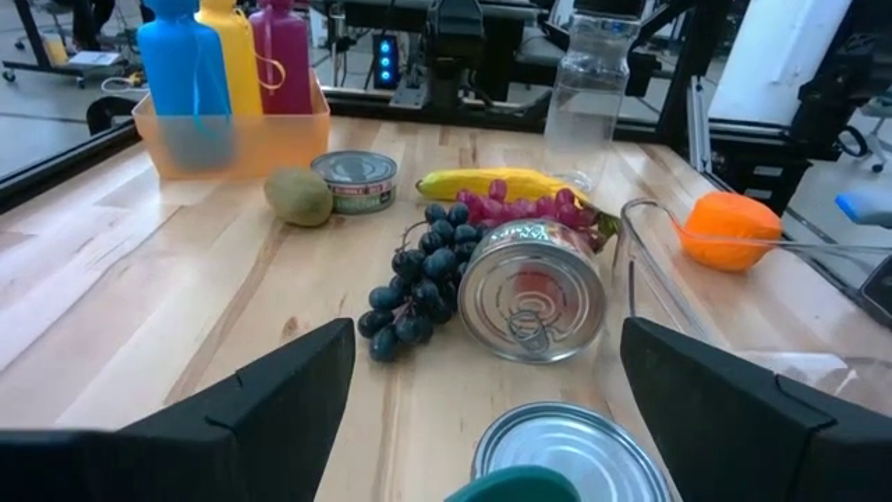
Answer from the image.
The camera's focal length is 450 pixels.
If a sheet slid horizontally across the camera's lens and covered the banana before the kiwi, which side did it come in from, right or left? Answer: right
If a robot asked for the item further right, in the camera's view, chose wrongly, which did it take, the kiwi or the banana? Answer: the kiwi
